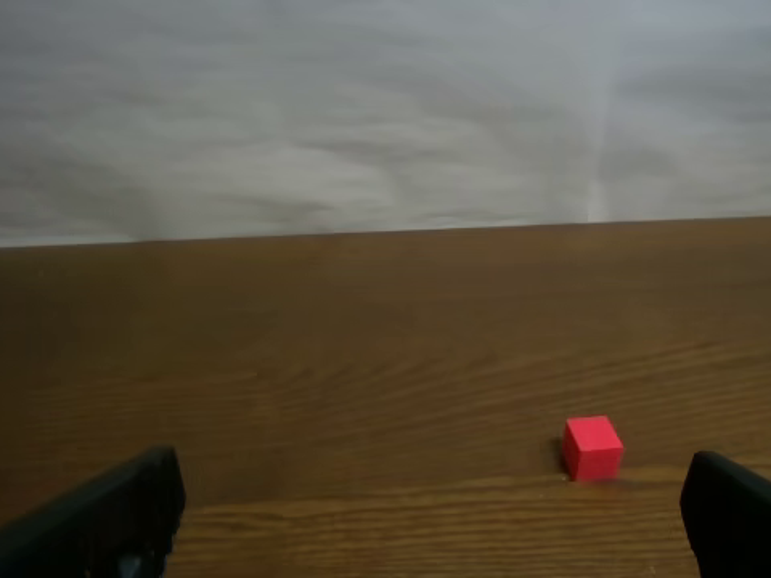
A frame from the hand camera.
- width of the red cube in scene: 3.5 cm
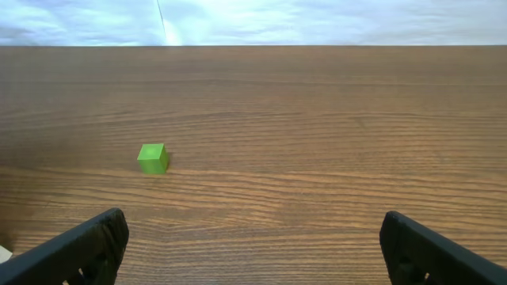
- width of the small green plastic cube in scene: 3.5 cm
